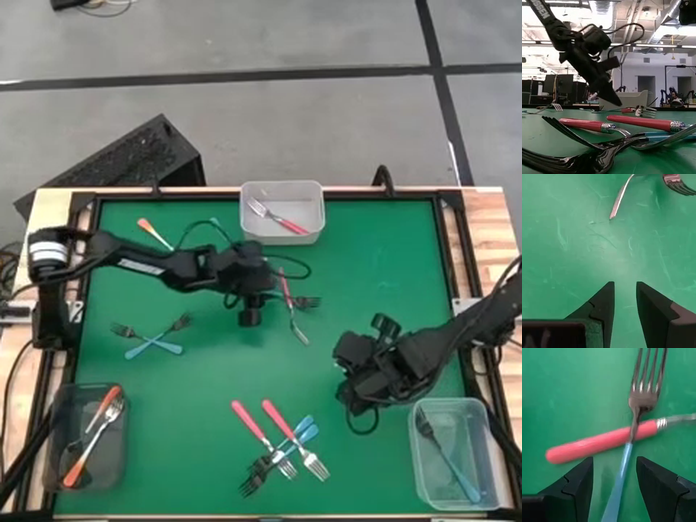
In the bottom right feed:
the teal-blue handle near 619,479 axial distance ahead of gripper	1.3 cm
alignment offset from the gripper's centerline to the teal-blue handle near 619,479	0.5 cm to the right, 2.2 cm down
